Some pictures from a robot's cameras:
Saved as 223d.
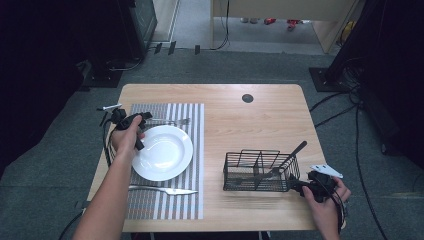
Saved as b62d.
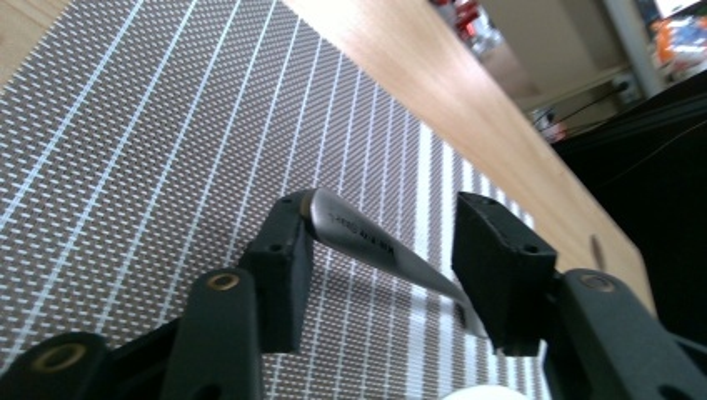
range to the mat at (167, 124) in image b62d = 10.9 cm
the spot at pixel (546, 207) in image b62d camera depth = 33.1 cm
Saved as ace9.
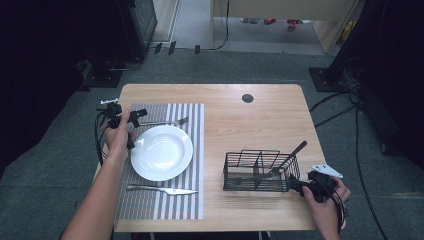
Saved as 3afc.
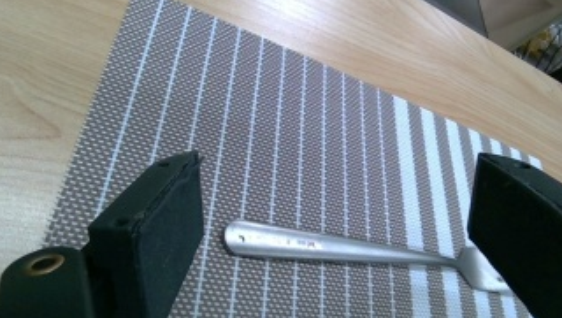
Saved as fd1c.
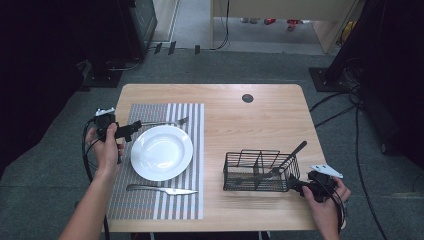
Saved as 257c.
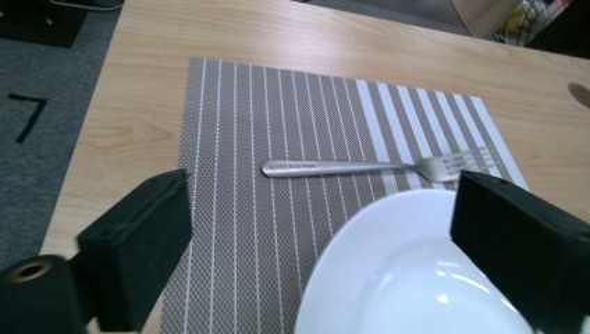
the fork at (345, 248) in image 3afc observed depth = 16.5 cm
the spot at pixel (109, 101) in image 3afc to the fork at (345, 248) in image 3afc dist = 11.3 cm
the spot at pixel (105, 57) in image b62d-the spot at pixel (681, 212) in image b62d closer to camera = The spot at pixel (105, 57) in image b62d
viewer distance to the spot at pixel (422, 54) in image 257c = 34.5 cm
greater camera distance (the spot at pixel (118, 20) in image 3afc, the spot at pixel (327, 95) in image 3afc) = The spot at pixel (327, 95) in image 3afc
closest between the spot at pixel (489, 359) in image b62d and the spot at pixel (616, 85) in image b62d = The spot at pixel (489, 359) in image b62d
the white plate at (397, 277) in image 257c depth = 18.0 cm
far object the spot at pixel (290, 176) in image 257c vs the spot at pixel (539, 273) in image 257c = The spot at pixel (290, 176) in image 257c
